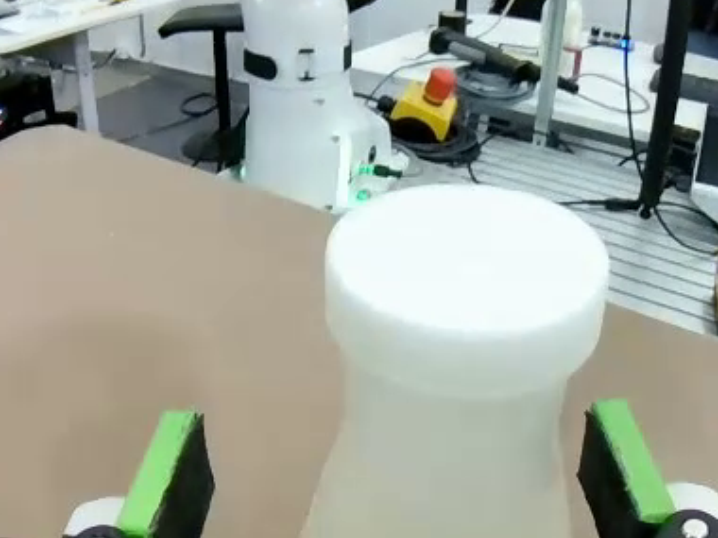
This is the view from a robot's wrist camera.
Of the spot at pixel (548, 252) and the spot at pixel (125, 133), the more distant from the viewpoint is the spot at pixel (125, 133).
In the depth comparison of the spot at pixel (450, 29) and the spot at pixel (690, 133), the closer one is the spot at pixel (690, 133).
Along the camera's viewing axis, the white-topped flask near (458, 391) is 10.8 cm out.
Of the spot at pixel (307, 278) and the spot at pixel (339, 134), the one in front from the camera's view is the spot at pixel (307, 278).
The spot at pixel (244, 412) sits 32.6 cm from the camera.
